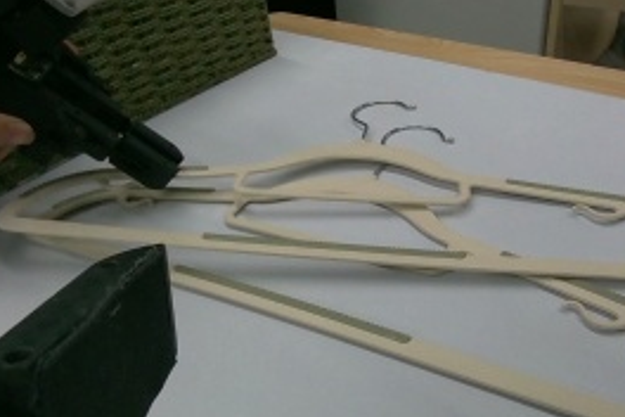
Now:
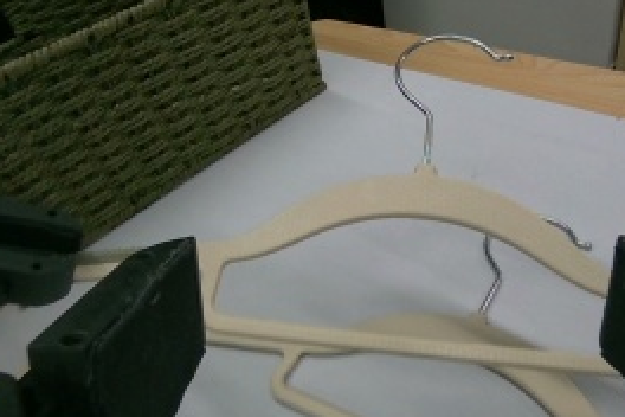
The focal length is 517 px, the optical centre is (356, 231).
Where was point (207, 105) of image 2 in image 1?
[181, 52]
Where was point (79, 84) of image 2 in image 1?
[87, 20]
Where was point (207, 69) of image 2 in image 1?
[183, 23]
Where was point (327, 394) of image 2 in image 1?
[264, 220]
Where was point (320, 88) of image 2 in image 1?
[272, 53]
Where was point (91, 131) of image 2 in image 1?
[92, 59]
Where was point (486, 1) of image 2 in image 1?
[430, 23]
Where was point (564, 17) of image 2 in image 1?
[498, 40]
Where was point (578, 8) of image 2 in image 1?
[509, 32]
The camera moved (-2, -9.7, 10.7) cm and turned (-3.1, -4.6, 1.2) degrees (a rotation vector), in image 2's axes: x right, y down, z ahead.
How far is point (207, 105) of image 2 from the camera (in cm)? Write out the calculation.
Match in image 1: (181, 52)
Lens distortion: small
Corrected for the turn = (181, 52) rotated by (3.1, 4.6, -1.2) degrees = (219, 28)
Shift in y = 28 - 105 = -77 px
Pixels from centre = 28 - 231 = -203 px
Depth = (focal length * move down - pixels from centre * move ahead) / shift = (517 * (-9.7) - (-203) * 10.7) / (-77) = (-5014.9 - (-2172.1)) / (-77) = -2842.8 / (-77) = 36.9 cm
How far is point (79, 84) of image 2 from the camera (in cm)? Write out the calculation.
Match in image 1: (87, 20)
Lens distortion: small
Corrected for the turn = (87, 20) rotated by (3.1, 4.6, -1.2) degrees = (128, 1)
Shift in y = 1 - 84 = -83 px
Pixels from centre = 1 - 231 = -230 px
Depth = (focal length * move down - pixels from centre * move ahead) / shift = (517 * (-9.7) - (-230) * 10.7) / (-83) = (-5014.9 - (-2461)) / (-83) = -2553.9 / (-83) = 30.8 cm
